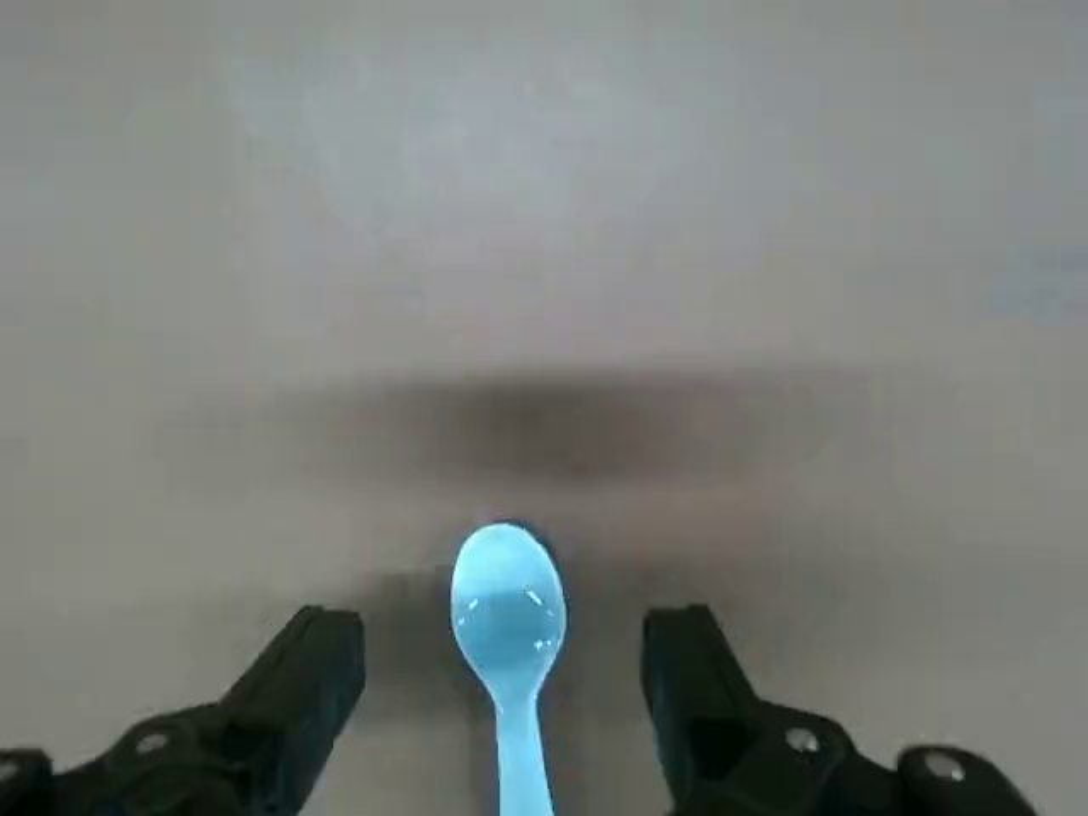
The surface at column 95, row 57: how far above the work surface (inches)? 0 in.
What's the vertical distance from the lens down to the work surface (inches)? 7 in.
